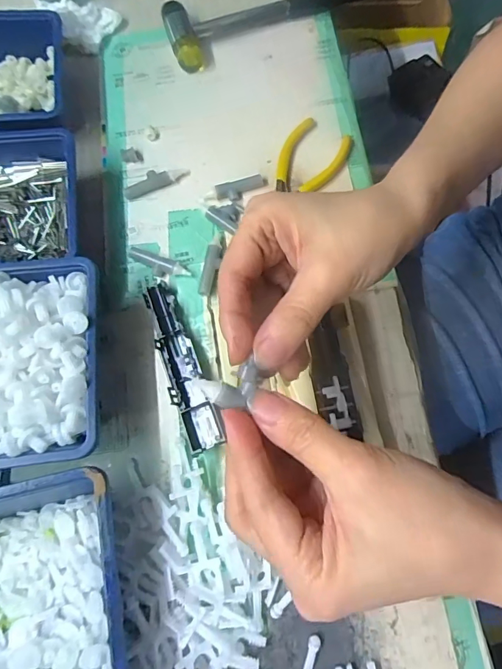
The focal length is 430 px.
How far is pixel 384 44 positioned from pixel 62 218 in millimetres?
647

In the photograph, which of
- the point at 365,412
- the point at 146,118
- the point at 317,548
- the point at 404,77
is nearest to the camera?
the point at 317,548

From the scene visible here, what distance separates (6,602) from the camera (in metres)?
0.263

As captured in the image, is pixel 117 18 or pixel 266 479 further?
pixel 117 18

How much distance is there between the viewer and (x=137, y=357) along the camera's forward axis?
0.309 m

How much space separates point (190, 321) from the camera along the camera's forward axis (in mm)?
307

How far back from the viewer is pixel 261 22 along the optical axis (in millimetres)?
364

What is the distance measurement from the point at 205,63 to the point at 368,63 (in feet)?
1.504

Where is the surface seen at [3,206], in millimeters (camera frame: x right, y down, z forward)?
(-183, -96, 325)

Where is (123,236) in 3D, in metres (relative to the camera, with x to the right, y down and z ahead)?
(-0.097, -0.076, 0.331)

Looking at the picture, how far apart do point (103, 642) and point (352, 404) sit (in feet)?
0.611

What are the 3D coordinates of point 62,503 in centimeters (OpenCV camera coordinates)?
(-11.0, 9.9, 26.9)

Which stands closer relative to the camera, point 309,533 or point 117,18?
point 309,533

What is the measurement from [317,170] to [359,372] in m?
0.167

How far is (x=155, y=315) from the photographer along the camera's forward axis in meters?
0.305

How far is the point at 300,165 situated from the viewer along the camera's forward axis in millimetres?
331

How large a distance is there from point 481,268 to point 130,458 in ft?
1.002

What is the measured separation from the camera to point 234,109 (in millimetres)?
354

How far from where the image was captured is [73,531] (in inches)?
10.41

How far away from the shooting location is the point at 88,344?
0.867ft

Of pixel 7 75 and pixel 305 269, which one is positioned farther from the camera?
pixel 7 75

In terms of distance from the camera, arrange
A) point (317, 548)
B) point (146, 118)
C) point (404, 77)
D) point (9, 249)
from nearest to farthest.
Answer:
point (317, 548)
point (9, 249)
point (146, 118)
point (404, 77)

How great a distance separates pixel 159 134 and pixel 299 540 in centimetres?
32.1
